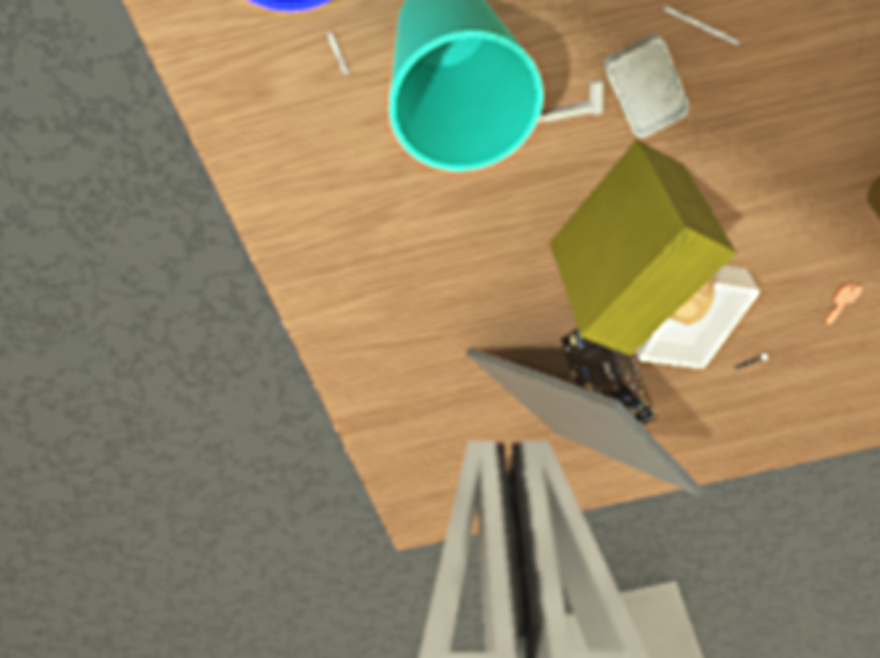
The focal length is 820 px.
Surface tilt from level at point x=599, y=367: 89°
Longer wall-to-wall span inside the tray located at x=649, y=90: 2.6 inches
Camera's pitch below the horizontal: 45°
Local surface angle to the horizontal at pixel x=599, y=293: 89°
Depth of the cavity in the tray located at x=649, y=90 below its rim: 0.3 inches
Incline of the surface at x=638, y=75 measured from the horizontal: 1°
